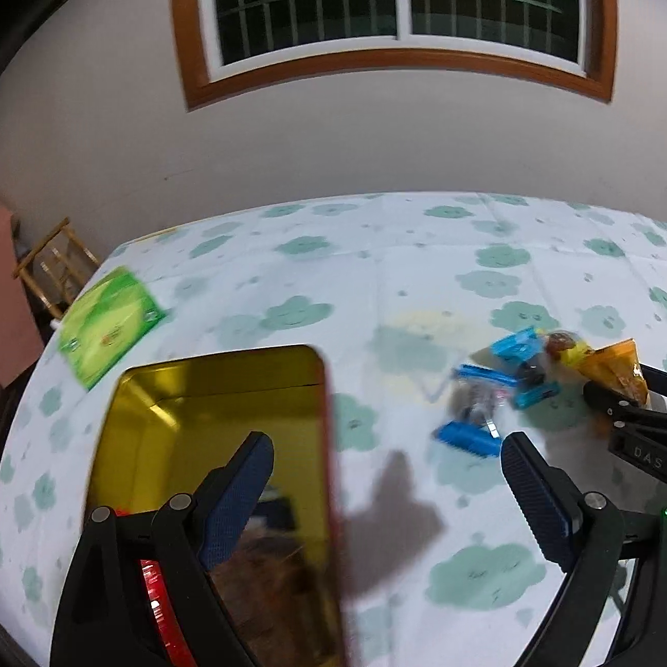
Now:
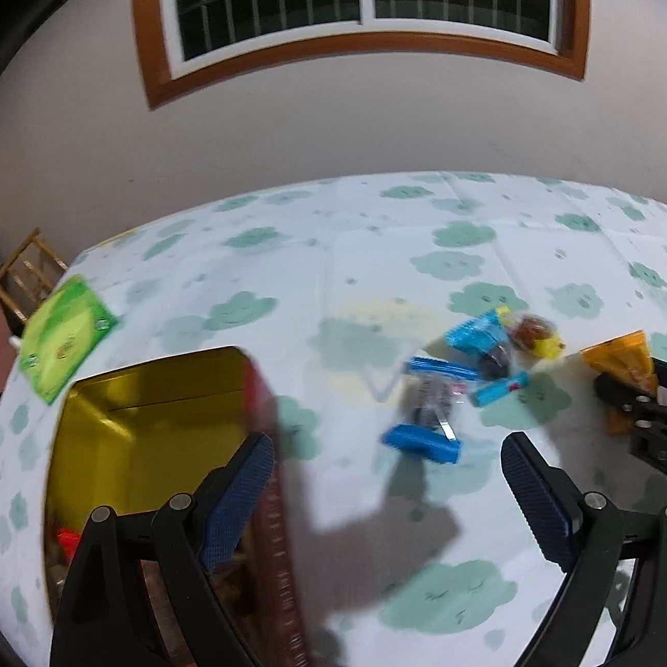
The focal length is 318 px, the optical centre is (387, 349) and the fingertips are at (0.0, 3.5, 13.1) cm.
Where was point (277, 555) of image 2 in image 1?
[337, 535]
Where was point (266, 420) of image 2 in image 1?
[332, 413]
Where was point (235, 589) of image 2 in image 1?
[294, 565]
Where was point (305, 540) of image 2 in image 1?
[362, 522]
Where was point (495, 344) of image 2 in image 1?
[533, 355]
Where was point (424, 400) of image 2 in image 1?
[473, 401]
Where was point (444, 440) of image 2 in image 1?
[489, 437]
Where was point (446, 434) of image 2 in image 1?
[491, 432]
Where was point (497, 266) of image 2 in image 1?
[532, 286]
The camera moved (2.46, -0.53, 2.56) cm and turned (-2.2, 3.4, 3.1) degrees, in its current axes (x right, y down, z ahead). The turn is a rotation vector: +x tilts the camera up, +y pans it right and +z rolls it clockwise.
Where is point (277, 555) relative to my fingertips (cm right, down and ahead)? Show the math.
Same point in image 1: (337, 535)
Lens distortion: too large to triangulate
Depth ≈ 12.1 cm
Right of the camera ≈ -5.2 cm
Down from the camera ≈ 9.8 cm
Offset = (right, down, depth) − fingertips = (-5.2, 9.8, 12.1) − (0.0, 3.5, 13.1) = (-5.2, 6.3, -1.0) cm
Between the fingers? no
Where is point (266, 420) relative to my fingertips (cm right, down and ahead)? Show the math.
Same point in image 1: (332, 413)
Lens distortion: too large to triangulate
Depth ≈ 16.5 cm
Right of the camera ≈ -6.8 cm
Down from the camera ≈ 4.0 cm
Offset = (right, down, depth) − fingertips = (-6.8, 4.0, 16.5) − (0.0, 3.5, 13.1) = (-6.8, 0.5, 3.4) cm
Between the fingers? no
